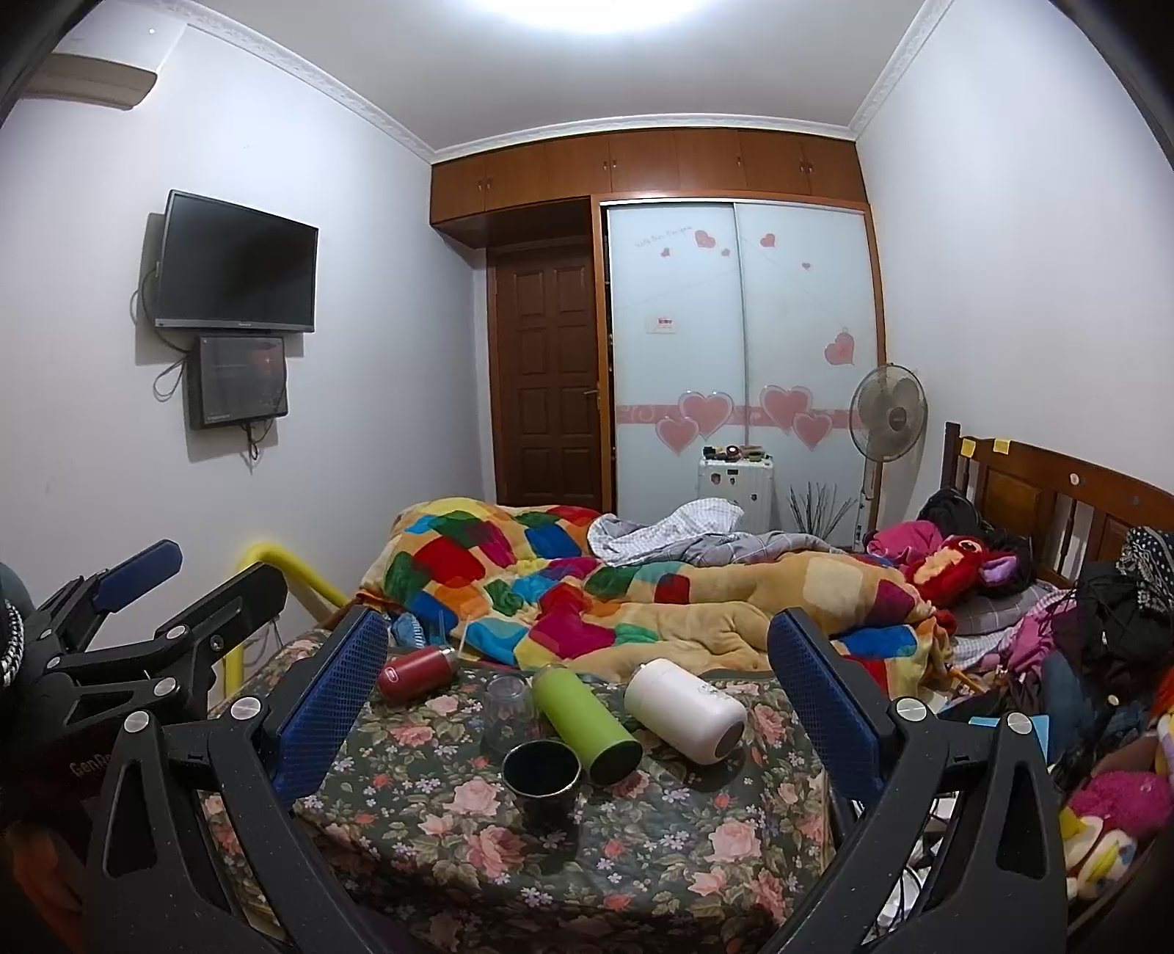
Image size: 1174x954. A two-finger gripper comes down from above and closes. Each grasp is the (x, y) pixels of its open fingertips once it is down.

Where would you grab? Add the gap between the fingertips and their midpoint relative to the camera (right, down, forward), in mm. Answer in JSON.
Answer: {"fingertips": [[496, 791], [591, 777]], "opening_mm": 90, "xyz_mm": [-27, 278, 356]}

